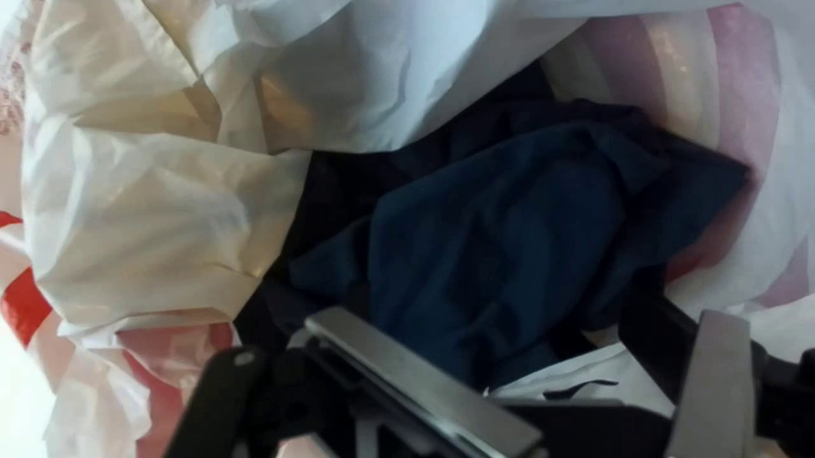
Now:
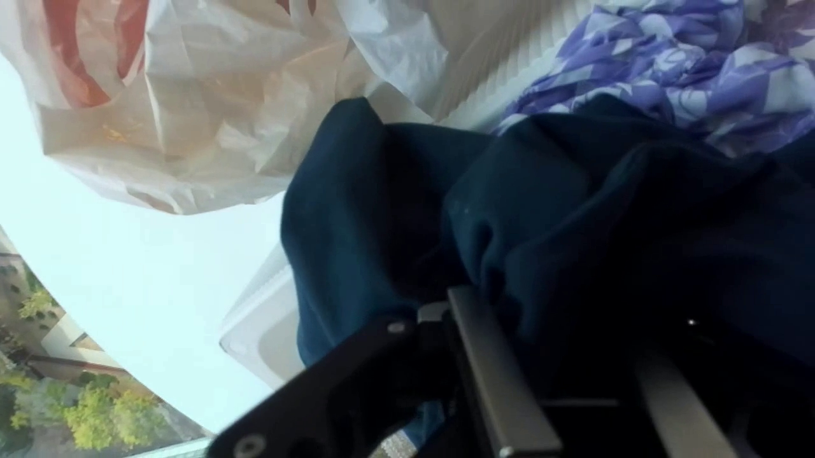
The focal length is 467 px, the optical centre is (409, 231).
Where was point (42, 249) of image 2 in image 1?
out of view
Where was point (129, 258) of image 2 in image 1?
out of view
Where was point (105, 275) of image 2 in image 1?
out of view
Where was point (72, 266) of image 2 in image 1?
out of view
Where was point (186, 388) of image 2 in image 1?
out of view
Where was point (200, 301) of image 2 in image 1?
out of view
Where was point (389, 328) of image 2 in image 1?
on the gripper
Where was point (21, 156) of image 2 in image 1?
out of view
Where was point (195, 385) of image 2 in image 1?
out of view
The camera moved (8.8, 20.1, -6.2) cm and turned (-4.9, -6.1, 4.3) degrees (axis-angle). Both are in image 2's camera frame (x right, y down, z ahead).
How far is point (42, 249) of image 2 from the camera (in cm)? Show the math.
In image 1: out of view, so can't triangulate
Depth ~ 60.1 cm
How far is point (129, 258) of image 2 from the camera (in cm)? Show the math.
In image 1: out of view, so can't triangulate
Depth ~ 57.0 cm
